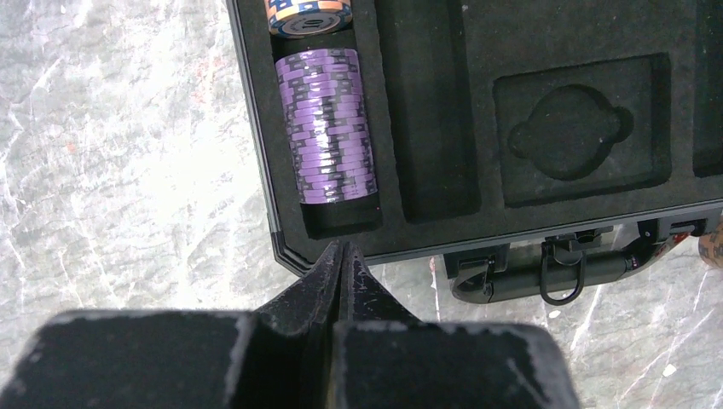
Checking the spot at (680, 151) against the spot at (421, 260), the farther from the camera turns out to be the spot at (421, 260).
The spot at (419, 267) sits 25.2 centimetres from the camera.
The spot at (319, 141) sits 16.7 centimetres from the camera.
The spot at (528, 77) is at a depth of 19.1 centimetres.
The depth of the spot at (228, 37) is 22.0 centimetres.
